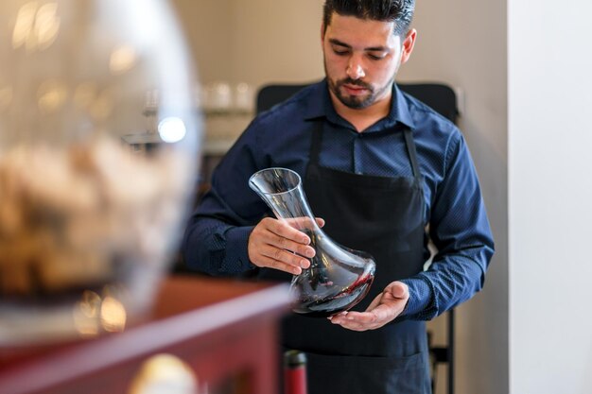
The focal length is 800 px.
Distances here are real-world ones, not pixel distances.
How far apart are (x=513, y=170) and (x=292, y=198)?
46.2 inches

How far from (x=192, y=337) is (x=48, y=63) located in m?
0.15

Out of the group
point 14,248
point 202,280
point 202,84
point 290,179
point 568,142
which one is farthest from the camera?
point 202,84

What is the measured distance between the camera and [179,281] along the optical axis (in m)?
0.43

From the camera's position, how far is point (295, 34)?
10.3ft

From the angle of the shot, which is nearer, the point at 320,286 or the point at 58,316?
the point at 58,316

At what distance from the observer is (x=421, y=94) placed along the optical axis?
2258 mm

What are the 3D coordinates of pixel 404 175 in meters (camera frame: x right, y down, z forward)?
(0.24, -0.05, 1.76)

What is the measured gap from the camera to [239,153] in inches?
71.6

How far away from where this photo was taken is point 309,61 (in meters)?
3.04

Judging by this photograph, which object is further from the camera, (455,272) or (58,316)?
(455,272)

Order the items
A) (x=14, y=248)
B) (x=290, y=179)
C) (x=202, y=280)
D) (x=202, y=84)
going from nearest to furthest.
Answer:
(x=14, y=248) → (x=202, y=280) → (x=290, y=179) → (x=202, y=84)

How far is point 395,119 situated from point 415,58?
81 cm

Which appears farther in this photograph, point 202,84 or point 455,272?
point 202,84

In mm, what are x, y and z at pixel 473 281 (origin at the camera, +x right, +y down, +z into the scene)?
(384, 182, 1734)

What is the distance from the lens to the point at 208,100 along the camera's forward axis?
3.64m

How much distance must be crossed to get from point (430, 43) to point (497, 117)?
0.36m

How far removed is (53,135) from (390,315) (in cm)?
118

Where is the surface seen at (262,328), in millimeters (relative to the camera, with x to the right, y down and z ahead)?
(-17, 67, 406)

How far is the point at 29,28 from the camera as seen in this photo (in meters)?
0.39

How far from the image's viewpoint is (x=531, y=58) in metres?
2.24

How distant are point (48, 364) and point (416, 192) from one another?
4.86ft

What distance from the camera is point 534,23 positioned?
2.23 meters
